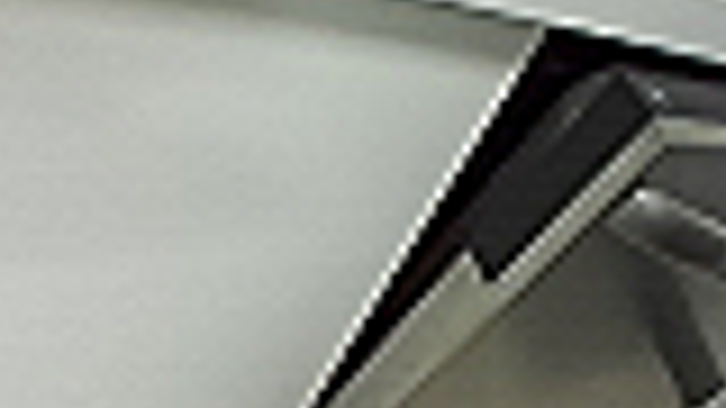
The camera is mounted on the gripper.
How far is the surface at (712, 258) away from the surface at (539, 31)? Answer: Around 15.9 centimetres.
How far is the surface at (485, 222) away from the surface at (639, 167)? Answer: Around 9.1 centimetres.
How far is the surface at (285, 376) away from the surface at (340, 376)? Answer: Around 5.3 centimetres.
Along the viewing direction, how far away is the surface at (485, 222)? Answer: Somewhere near 45.8 centimetres.
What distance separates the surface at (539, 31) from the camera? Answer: Roughly 37.5 centimetres.
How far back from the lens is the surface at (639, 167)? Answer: 41.8 centimetres, roughly.
